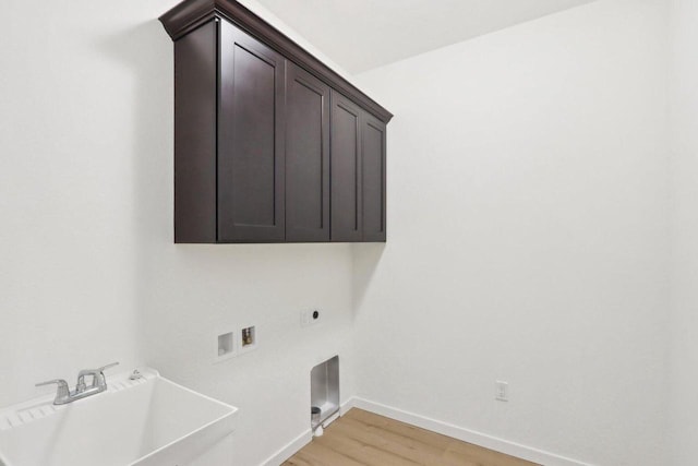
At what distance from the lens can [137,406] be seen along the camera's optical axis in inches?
51.9

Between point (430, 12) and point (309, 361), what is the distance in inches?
97.0

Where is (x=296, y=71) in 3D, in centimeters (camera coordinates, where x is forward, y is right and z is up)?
(185, -29, 87)

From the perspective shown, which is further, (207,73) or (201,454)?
(207,73)

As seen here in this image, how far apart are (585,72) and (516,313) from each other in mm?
1561

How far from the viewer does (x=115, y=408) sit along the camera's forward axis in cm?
125

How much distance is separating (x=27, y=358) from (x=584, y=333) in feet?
8.79

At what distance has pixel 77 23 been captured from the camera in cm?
129

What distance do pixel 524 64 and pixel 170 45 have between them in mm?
2118

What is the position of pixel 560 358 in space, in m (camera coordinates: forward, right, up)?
(2.14, 1.32, -0.78)

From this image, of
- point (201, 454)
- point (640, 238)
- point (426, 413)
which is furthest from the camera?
point (426, 413)

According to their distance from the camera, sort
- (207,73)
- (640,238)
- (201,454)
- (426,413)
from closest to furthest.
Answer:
1. (201,454)
2. (207,73)
3. (640,238)
4. (426,413)

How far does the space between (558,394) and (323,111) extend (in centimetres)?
228

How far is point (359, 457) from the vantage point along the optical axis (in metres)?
2.20

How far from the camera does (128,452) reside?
1.28 m

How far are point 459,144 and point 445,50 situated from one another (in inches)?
28.5

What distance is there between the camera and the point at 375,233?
2625 millimetres

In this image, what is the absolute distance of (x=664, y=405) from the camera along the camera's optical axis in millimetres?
1868

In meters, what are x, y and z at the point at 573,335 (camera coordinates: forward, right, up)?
(2.10, 1.38, -0.63)

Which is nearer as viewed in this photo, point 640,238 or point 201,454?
point 201,454

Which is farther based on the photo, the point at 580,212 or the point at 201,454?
the point at 580,212

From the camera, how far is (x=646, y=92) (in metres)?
1.93

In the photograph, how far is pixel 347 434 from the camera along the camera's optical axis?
8.09ft
